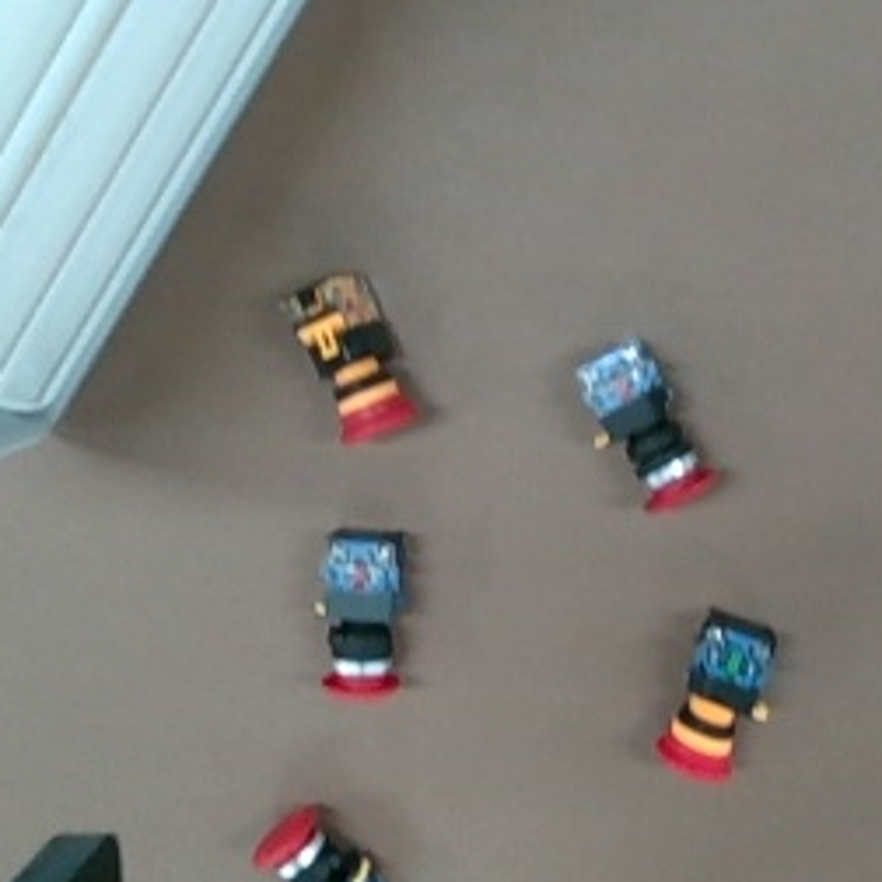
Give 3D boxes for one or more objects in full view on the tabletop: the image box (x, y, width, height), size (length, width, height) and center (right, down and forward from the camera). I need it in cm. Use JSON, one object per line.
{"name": "small toy figure", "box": [284, 273, 136, 171], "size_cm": [7.5, 3.6, 3.6], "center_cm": [-3.7, -4.0, 64.1]}

